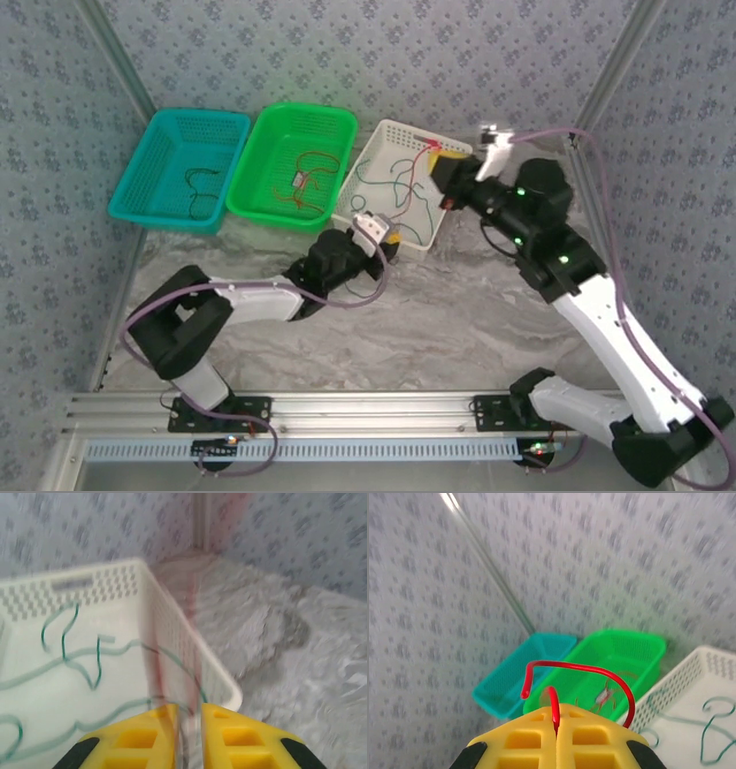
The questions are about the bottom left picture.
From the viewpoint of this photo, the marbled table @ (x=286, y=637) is 36.6 cm away.
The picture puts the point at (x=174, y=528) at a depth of 65.7 cm.
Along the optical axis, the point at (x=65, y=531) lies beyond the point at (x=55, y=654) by 10.9 cm.
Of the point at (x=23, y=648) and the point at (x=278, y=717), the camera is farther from the point at (x=23, y=648).
